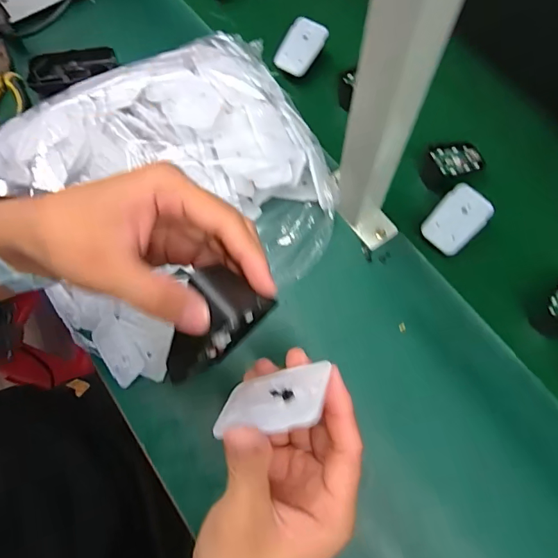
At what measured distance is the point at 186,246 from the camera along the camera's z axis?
0.882ft

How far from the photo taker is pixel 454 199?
45.7 cm

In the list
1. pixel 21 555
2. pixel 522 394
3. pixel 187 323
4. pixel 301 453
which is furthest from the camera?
pixel 522 394

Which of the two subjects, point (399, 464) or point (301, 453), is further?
point (399, 464)

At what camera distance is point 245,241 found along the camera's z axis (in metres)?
0.23

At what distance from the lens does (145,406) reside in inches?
16.62

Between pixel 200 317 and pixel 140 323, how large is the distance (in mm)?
245

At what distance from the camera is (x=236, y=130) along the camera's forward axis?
0.44 meters

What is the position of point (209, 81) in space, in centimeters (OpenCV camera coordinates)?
(-7.5, -21.2, 46.1)

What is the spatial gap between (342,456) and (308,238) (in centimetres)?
28.4

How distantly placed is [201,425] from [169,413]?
3.4 cm

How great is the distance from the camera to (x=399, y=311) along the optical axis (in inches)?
17.54

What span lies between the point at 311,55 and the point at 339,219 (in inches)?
9.03

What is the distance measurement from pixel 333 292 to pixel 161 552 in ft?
0.93

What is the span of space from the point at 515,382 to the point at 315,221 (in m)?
0.26

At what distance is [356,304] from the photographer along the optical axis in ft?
1.50

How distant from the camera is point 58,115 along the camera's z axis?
46.2cm

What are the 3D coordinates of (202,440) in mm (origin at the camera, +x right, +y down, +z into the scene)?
(-72, 153, 409)

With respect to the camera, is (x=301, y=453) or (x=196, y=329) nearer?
(x=196, y=329)

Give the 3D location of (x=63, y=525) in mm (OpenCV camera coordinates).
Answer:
(-183, 209, 365)

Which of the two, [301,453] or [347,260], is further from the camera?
[347,260]

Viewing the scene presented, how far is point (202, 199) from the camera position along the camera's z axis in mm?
230

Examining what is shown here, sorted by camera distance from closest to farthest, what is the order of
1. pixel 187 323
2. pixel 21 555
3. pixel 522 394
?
pixel 187 323 < pixel 21 555 < pixel 522 394
